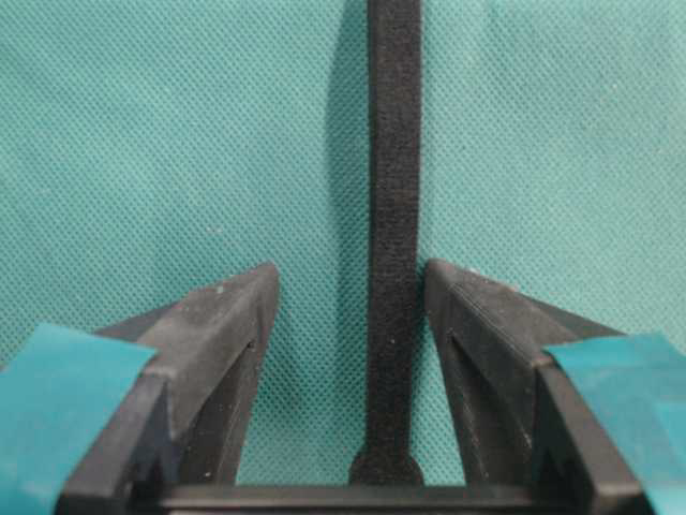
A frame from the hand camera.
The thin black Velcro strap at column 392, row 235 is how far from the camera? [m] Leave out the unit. 0.163
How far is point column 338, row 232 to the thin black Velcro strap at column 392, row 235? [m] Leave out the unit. 0.018
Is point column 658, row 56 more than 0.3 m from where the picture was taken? No.
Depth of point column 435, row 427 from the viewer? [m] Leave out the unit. 0.167
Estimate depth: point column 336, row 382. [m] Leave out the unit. 0.153
